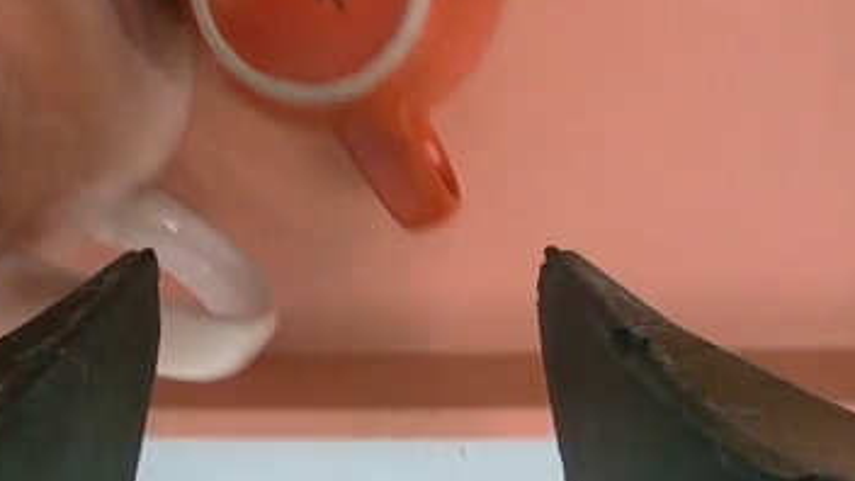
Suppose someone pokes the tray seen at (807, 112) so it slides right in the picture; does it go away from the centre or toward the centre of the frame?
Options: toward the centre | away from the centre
away from the centre

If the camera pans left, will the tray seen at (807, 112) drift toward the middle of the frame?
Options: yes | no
no

